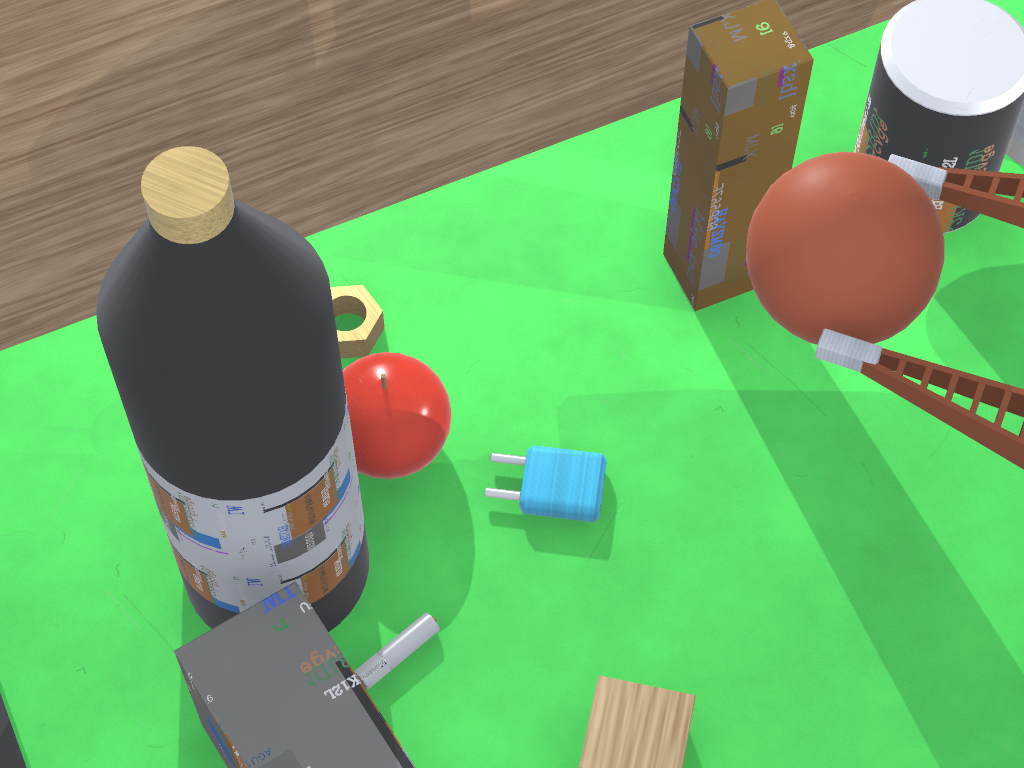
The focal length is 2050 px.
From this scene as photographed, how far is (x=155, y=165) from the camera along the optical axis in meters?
0.702

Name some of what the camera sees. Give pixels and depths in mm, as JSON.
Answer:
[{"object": "box", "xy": [731, 143], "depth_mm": 917}, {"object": "ball", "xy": [845, 248], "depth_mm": 663}]

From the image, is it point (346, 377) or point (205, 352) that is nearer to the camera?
point (205, 352)

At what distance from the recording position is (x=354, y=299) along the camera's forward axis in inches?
40.34

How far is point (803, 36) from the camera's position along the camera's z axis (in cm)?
154.0

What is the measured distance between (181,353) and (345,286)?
0.972ft

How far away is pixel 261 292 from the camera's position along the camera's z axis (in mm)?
731

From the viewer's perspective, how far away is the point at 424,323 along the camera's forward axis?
3.394 feet

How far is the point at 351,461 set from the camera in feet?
2.842

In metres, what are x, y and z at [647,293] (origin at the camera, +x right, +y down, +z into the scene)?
(0.069, -0.046, 1.043)

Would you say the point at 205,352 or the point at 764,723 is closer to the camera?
the point at 205,352

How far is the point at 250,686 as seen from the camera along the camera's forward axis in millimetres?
842

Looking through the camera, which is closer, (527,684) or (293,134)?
(527,684)

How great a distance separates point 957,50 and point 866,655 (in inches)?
11.50

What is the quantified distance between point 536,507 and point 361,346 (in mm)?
124

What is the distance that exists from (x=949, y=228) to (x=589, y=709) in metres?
0.321

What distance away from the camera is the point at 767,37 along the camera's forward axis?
893 millimetres

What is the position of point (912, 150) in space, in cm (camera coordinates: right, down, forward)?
(19.6, -11.4, 100.1)
